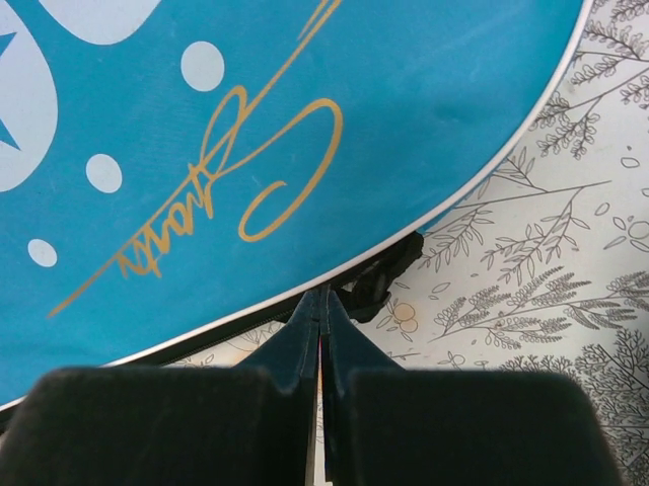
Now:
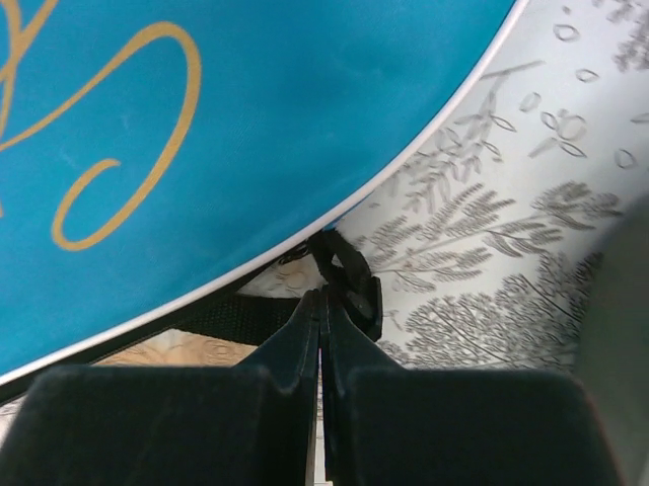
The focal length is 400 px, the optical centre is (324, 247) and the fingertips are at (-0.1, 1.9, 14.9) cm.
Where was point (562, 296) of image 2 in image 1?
[640, 370]
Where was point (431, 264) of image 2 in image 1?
[518, 326]
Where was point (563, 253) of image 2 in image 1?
[638, 331]
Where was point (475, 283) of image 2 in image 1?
[556, 347]
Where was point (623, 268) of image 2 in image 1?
out of view
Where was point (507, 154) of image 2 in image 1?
[583, 246]
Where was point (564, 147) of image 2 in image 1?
[634, 244]
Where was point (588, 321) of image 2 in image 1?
out of view
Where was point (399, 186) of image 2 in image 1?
[495, 262]
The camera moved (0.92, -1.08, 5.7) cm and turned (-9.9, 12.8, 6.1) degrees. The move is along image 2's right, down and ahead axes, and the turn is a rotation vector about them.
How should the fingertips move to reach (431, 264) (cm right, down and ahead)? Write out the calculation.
Same point in image 1: (518, 326)
Lens distortion: small
With the camera's turn undone = (518, 326) rotated by (9.9, -12.8, -6.1) degrees = (418, 238)
Disparity in y = 238 − 264 = -26 px
Pixels from centre = 238 − 247 = -9 px
Depth = (focal length × move down − pixels from centre × move ahead) / disparity = (400 × (-1.08) − (-9) × 5.7) / (-26) = (-432 − (-51.3)) / (-26) = -380.7 / (-26) = 14.6 cm
Right of the camera = (x − centre x) × depth / focal length = (431 − 324) × 14.6 / 400 = 3.9 cm
Down from the camera = (y − centre y) × depth / focal length = (264 − 247) × 14.6 / 400 = 0.6 cm
From the fingertips = (right, down, depth) − fingertips = (3.9, 0.6, 14.6) − (-0.1, 1.9, 14.9) = (4.0, -1.3, -0.3) cm
Between the fingers? maybe
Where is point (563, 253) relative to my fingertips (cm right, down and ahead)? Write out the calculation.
Same point in image 1: (638, 331)
Lens distortion: small
With the camera's turn undone = (638, 331) rotated by (9.9, -12.8, -6.1) degrees = (513, 230)
Disparity in x = 513 − 563 = -50 px
Pixels from centre = 513 − 324 = 189 px
Depth = (focal length × move right − pixels from centre × move ahead) / disparity = (400 × 0.92 − 189 × 5.7) / (-50) = (368 − 1077.3) / (-50) = -709.3 / (-50) = 14.2 cm
Right of the camera = (x − centre x) × depth / focal length = (563 − 324) × 14.2 / 400 = 8.5 cm
Down from the camera = (y − centre y) × depth / focal length = (253 − 247) × 14.2 / 400 = 0.2 cm
From the fingertips = (right, down, depth) − fingertips = (8.5, 0.2, 14.2) − (-0.1, 1.9, 14.9) = (8.6, -1.7, -0.7) cm
Between the fingers? no
